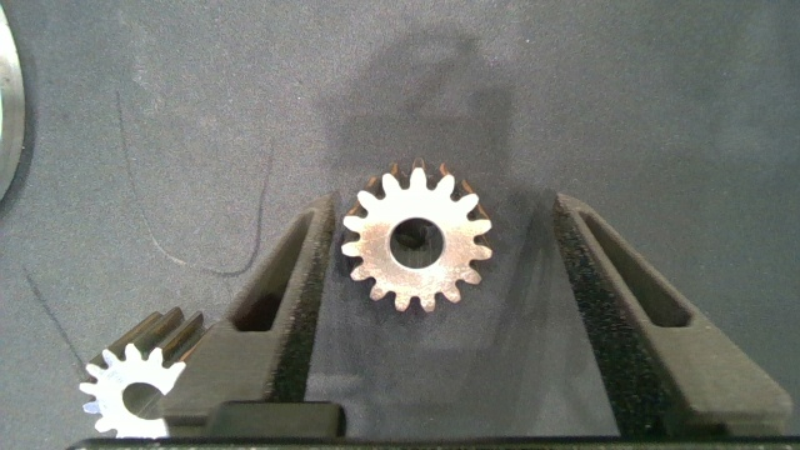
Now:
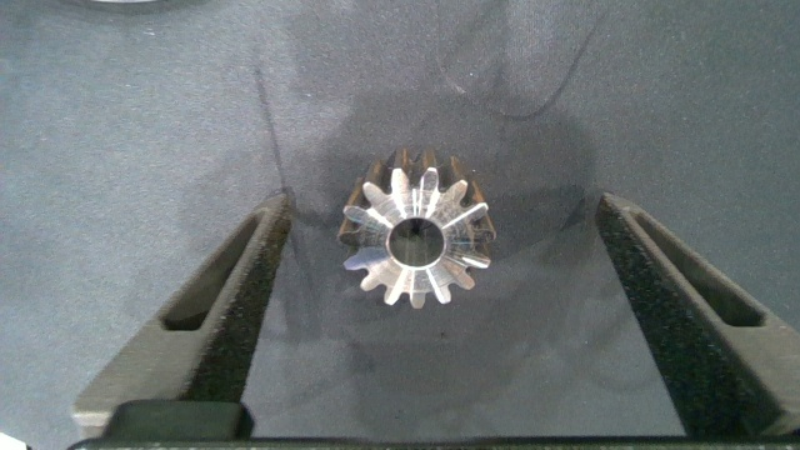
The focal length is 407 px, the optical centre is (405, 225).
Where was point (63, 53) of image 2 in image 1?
out of view
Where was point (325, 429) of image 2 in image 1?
out of view
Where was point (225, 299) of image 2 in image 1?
on the gripper
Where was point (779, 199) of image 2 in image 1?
[490, 289]
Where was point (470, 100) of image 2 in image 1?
[195, 264]
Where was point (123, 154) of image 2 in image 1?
out of view
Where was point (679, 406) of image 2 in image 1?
on the gripper
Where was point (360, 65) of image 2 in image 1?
[104, 257]
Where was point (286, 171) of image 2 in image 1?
[78, 344]
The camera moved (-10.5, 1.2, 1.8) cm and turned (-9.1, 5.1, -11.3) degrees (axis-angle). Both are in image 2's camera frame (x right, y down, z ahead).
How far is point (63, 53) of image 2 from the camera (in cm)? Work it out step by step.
In image 1: out of view, so can't triangulate
Estimated depth ≈ 11.5 cm
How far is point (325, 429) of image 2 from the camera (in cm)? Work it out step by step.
In image 1: out of view, so can't triangulate
Estimated depth ≈ 17.5 cm
